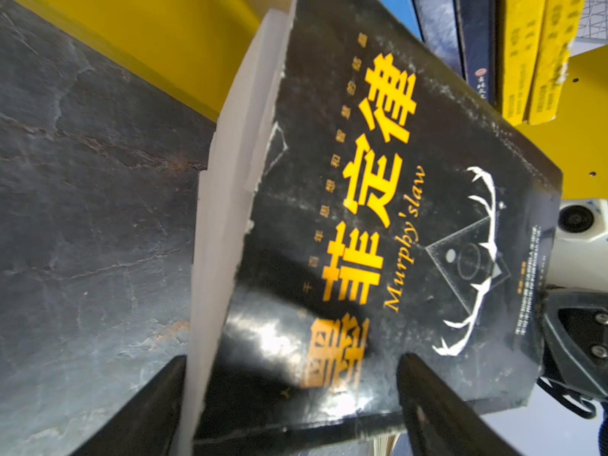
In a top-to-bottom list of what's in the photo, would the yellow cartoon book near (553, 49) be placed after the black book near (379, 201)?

No.

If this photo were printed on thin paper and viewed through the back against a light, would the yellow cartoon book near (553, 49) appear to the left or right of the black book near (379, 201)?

Left.

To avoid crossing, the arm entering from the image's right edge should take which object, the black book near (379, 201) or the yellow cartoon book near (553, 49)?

The yellow cartoon book.

